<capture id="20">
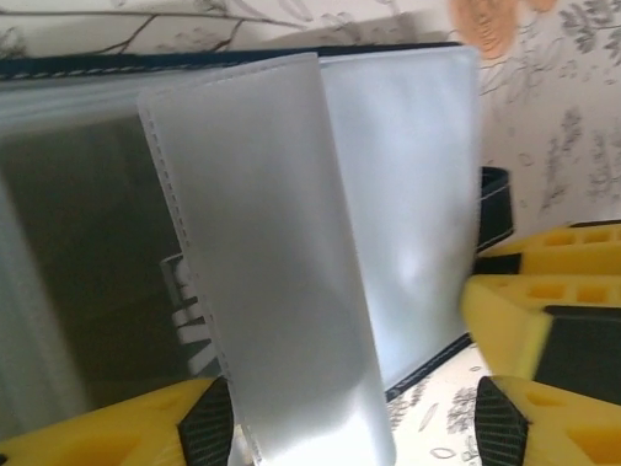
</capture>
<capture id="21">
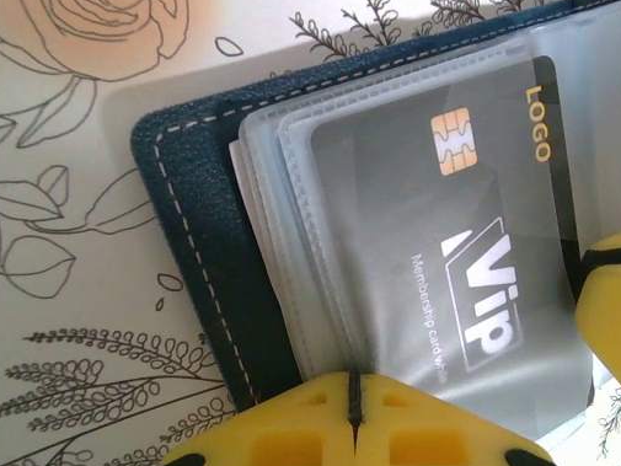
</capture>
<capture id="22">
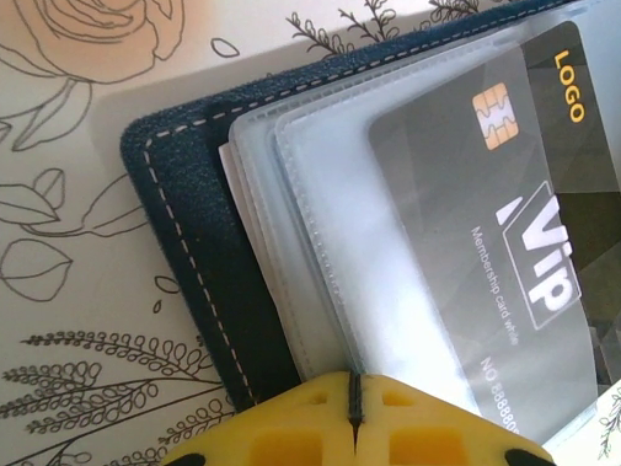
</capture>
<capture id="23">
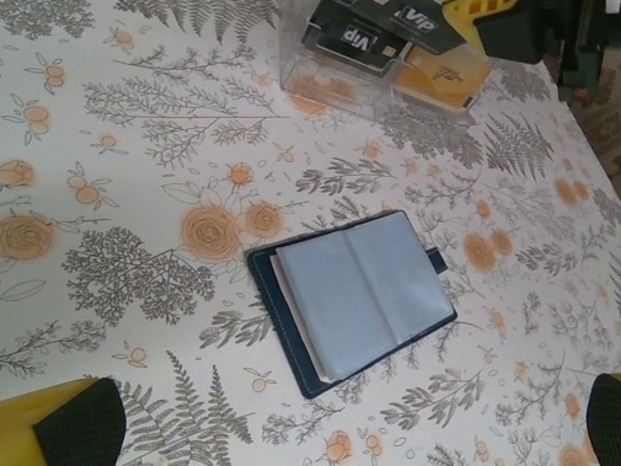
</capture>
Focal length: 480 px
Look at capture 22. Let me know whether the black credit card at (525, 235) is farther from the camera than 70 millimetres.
yes
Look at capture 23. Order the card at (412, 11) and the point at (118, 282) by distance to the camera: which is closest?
the point at (118, 282)
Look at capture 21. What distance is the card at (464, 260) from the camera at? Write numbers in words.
ninety-two millimetres
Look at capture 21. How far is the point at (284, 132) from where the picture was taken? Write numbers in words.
seventy-five millimetres
